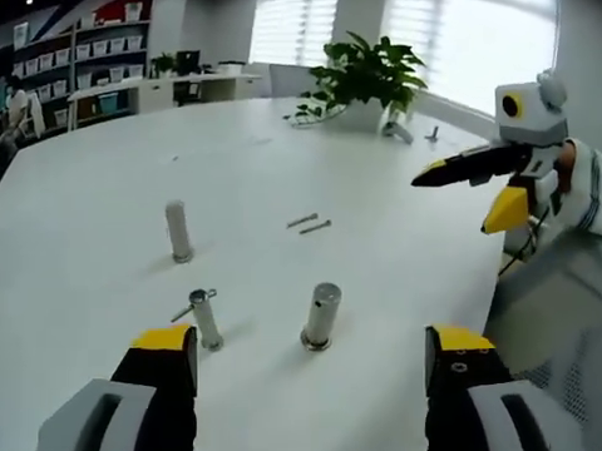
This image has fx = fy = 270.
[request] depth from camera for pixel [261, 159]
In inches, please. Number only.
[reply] 20.8
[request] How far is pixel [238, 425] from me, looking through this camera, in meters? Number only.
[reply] 0.145
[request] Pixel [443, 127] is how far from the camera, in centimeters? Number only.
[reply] 139.1
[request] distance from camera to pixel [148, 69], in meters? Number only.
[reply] 3.759
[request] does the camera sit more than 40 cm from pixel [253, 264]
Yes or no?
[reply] No.
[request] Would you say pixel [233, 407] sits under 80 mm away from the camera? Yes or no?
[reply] No.
